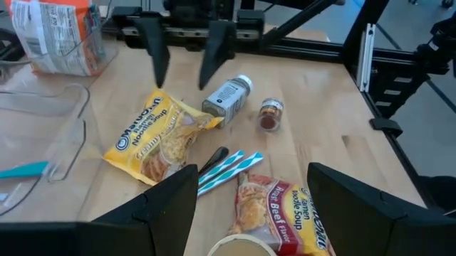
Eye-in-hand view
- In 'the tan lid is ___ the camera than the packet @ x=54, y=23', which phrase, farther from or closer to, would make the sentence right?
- Closer to
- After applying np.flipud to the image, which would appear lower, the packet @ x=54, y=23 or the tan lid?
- The packet
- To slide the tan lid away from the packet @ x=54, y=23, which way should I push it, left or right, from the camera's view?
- Right
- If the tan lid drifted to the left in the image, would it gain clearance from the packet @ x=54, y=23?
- No
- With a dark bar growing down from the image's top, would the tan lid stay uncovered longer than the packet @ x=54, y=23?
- Yes
